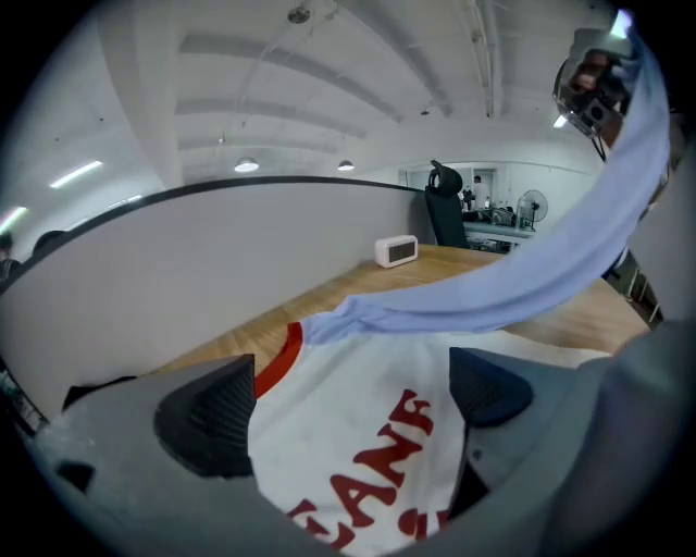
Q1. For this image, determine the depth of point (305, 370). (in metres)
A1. 0.181 metres

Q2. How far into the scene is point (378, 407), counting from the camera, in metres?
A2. 0.135 metres

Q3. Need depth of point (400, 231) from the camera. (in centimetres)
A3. 67.1 centimetres

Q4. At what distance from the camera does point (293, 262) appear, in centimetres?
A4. 32.8 centimetres

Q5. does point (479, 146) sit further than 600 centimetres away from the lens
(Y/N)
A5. N

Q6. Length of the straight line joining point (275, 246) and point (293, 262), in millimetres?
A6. 51 millimetres

